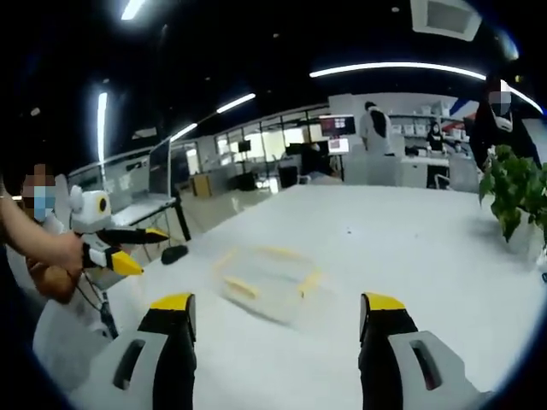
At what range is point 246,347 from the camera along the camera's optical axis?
212 mm

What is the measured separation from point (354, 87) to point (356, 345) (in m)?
5.914

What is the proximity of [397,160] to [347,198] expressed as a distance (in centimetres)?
67.9

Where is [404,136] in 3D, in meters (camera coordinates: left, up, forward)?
(-3.581, 2.055, 3.840)

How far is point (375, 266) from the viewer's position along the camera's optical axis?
1.107 ft

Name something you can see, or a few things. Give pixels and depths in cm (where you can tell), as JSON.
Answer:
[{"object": "bench", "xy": [410, 248], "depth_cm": 35.8}, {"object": "plant", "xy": [515, 192]}, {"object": "container", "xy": [267, 273], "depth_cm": 38.6}]

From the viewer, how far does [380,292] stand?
10.46 inches

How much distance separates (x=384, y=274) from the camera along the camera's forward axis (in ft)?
1.005

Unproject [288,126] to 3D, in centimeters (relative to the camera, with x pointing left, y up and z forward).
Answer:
(-37.4, 262.1, 531.8)

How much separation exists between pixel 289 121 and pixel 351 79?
241.1 centimetres

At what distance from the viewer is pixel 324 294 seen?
0.299 meters

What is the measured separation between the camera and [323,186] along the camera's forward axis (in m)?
1.087

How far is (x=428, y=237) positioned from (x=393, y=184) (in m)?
0.901

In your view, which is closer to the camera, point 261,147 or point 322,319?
point 322,319

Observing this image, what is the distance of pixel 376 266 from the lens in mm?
335

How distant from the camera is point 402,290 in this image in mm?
249

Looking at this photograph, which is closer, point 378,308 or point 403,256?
point 378,308

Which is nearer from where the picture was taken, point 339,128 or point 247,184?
point 339,128
